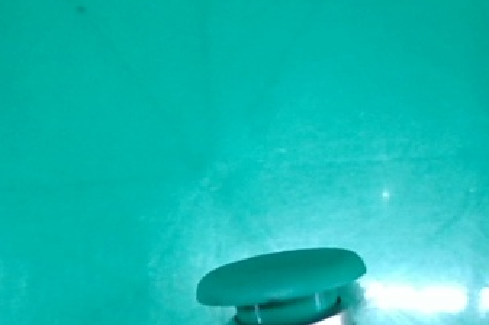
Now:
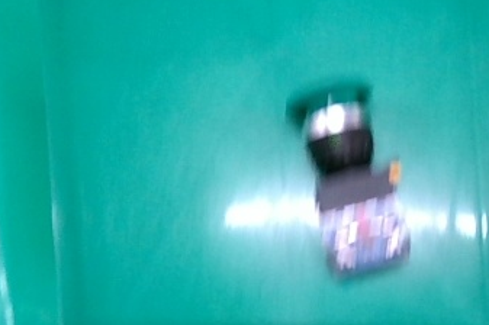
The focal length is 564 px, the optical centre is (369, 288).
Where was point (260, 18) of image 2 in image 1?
[193, 128]
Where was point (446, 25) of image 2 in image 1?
[468, 136]
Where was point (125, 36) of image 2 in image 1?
out of view
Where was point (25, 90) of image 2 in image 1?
out of view
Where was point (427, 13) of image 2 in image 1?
[440, 119]
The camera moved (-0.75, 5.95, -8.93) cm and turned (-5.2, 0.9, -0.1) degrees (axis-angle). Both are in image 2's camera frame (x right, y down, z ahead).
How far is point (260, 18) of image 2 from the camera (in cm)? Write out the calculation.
Match in image 1: (193, 128)
Lens distortion: small
With the camera's turn undone = (193, 128) rotated by (5.2, -0.9, 0.1) degrees = (178, 70)
Shift in x = 178 − 260 = -82 px
Pixels from centre = 178 − 369 = -191 px
Depth = (focal length × move right − pixels from centre × move ahead) / shift = (564 × (-0.75) − (-191) × (-8.93)) / (-82) = (-423 − 1705.63) / (-82) = -2128.63 / (-82) = 26.0 cm
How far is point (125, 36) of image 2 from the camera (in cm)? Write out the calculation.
Match in image 1: out of view, so can't triangulate
Estimated depth ≈ 25.7 cm
